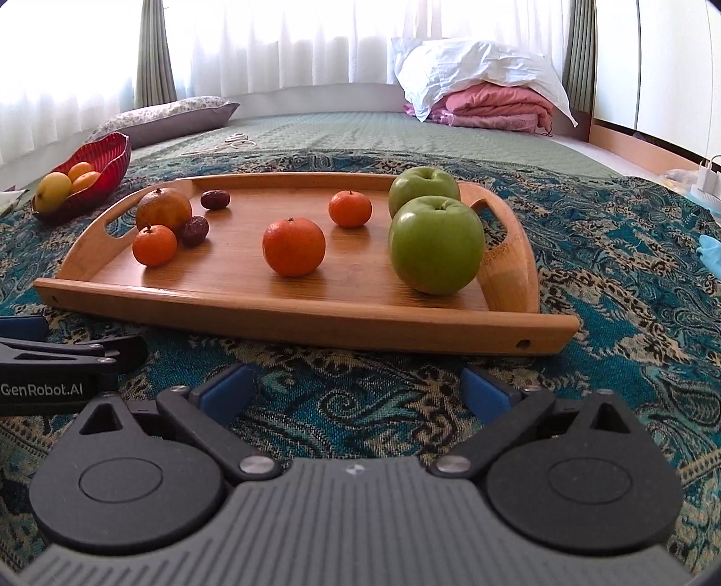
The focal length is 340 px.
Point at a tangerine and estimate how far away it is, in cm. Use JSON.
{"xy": [294, 243], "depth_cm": 19.9}
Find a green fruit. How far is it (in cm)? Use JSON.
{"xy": [436, 239], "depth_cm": 17.1}
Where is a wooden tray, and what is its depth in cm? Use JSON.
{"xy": [203, 275], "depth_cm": 21.9}
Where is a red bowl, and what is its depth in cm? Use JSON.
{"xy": [108, 153], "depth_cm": 47.5}
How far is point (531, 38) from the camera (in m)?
1.180
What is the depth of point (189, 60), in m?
1.324
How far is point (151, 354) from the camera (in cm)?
16.0
